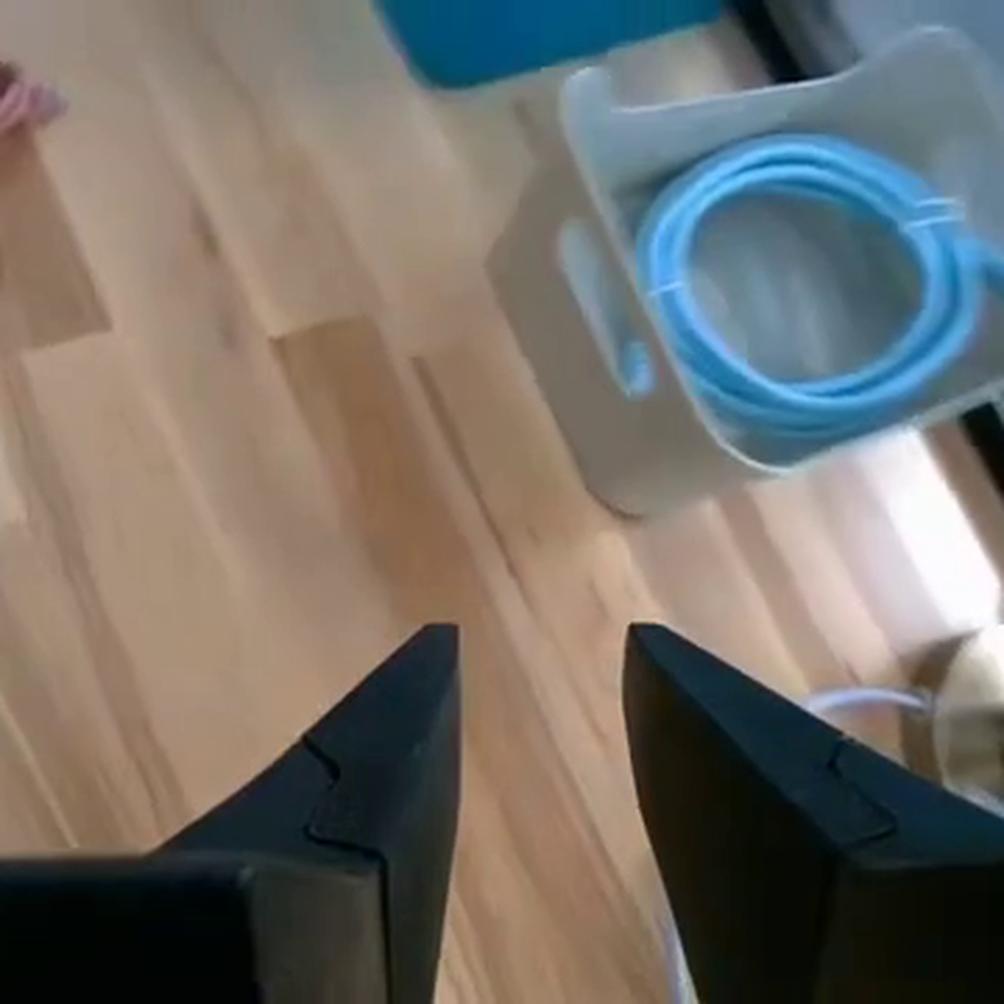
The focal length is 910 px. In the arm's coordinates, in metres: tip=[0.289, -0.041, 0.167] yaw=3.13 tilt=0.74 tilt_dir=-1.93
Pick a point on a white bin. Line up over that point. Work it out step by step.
White bin: pixel (918, 101)
Spot straight below the gripper: (330, 747)
Gap right in the picture: about 0.210 m
Gap up in the picture: about 0.246 m
Picture right, in the arm's axes = (cos(yaw), sin(yaw)) = (cos(3.13), sin(3.13)) = (-1.000, 0.012)
Picture up, in the arm's axes = (-sin(yaw), cos(yaw)) = (-0.012, -1.000)
Move = gap right * picture right + gap up * picture up = 0.210 * (-1.000, 0.012) + 0.246 * (-0.012, -1.000) = (-0.213, -0.243) m
Goal = tip + move = (0.289, -0.041) + (-0.213, -0.243) = (0.076, -0.284) m
Length of the move = sqrt((-0.213)^2 + (-0.243)^2) = 0.323 m
Lined up already (within 0.02 m)? 0.323 >= 0.02, so no
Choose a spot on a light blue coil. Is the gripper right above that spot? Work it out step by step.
Light blue coil: pixel (821, 168)
Spot straight below the gripper: (330, 747)
Gap right in the picture: about 0.173 m
Gap up in the picture: about 0.219 m
Picture right, in the arm's axes = (cos(yaw), sin(yaw)) = (cos(3.13), sin(3.13)) = (-1.000, 0.012)
Picture up, in the arm's axes = (-sin(yaw), cos(yaw)) = (-0.012, -1.000)
Move = gap right * picture right + gap up * picture up = 0.173 * (-1.000, 0.012) + 0.219 * (-0.012, -1.000) = (-0.176, -0.217) m
Goal = tip + move = (0.289, -0.041) + (-0.176, -0.217) = (0.113, -0.258) m
Length of the move = sqrt((-0.176)^2 + (-0.217)^2) = 0.279 m
Lined up (within 0.02 m)? 0.279 >= 0.02, so no
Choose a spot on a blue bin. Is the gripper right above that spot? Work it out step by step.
Blue bin: pixel (472, 43)
Spot straight below the gripper: (330, 747)
Gap right in the picture: about 0.037 m
Gap up in the picture: about 0.258 m
Picture right, in the arm's axes = (cos(yaw), sin(yaw)) = (cos(3.13), sin(3.13)) = (-1.000, 0.012)
Picture up, in the arm's axes = (-sin(yaw), cos(yaw)) = (-0.012, -1.000)
Move = gap right * picture right + gap up * picture up = 0.037 * (-1.000, 0.012) + 0.258 * (-0.012, -1.000) = (-0.040, -0.258) m
Goal = tip + move = (0.289, -0.041) + (-0.040, -0.258) = (0.249, -0.299) m
Length of the move = sqrt((-0.040)^2 + (-0.258)^2) = 0.261 m
Lined up (within 0.02 m)? 0.261 >= 0.02, so no
